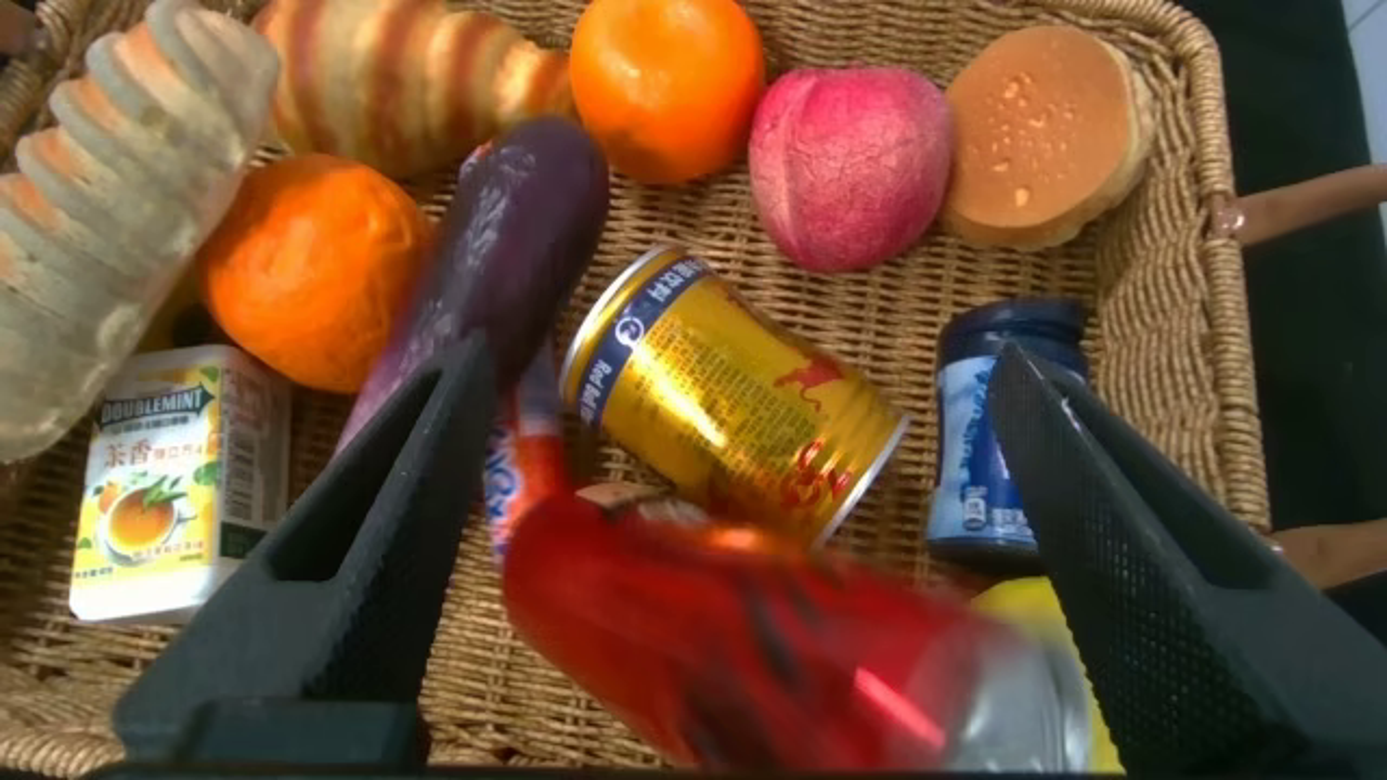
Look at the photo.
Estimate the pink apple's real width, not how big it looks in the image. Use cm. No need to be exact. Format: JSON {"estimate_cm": 7}
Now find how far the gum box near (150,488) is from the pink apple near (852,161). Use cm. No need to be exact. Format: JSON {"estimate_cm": 23}
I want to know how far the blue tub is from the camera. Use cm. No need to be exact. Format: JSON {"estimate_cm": 22}
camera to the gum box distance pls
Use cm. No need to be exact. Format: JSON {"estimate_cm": 20}
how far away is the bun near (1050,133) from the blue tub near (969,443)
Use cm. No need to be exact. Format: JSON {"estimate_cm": 11}
